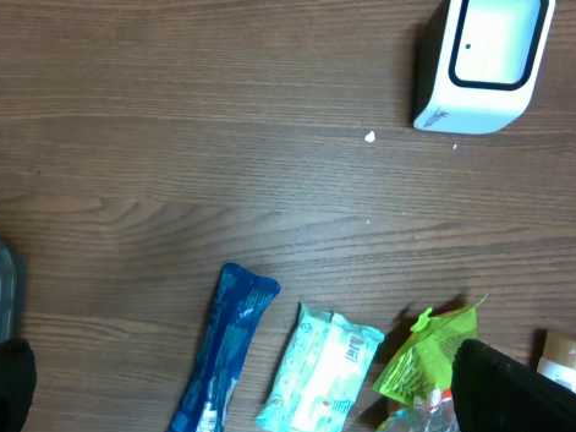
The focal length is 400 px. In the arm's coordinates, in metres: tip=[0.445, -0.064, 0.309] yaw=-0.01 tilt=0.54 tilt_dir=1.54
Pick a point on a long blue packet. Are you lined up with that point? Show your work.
Long blue packet: at (248, 291)
Going straight down, the gripper lands at: (232, 282)
Gap right in the picture ≈ 0.015 m
Gap up in the picture ≈ -0.008 m
Picture right, in the arm's axes = (cos(yaw), sin(yaw)) = (cos(-0.01), sin(-0.01)) = (1.000, -0.010)
Picture up, in the arm's axes = (-sin(yaw), cos(yaw)) = (0.010, 1.000)
Move = gap right × picture right + gap up × picture up = 0.015 × (1.000, -0.010) + (-0.008) × (0.010, 1.000) = (0.015, -0.008) m
Target = tip + move = (0.445, -0.064) + (0.015, -0.008) = (0.460, -0.072) m
Distance to move = √(0.015² + (-0.008)²) = 0.017 m
Lined up (within 0.02 m)? 0.017 < 0.02, so yes
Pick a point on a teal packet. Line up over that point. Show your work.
Teal packet: at (332, 348)
Going straight down, the gripper lands at: (232, 282)
Gap right in the picture ≈ 0.094 m
Gap up in the picture ≈ -0.059 m
Picture right, in the arm's axes = (cos(yaw), sin(yaw)) = (cos(-0.01), sin(-0.01)) = (1.000, -0.010)
Picture up, in the arm's axes = (-sin(yaw), cos(yaw)) = (0.010, 1.000)
Move = gap right × picture right + gap up × picture up = 0.094 × (1.000, -0.010) + (-0.059) × (0.010, 1.000) = (0.093, -0.060) m
Target = tip + move = (0.445, -0.064) + (0.093, -0.060) = (0.538, -0.124) m
Distance to move = √(0.093² + (-0.060)²) = 0.111 m
Lined up to begin with (within 0.02 m)? 0.111 ≥ 0.02, so no
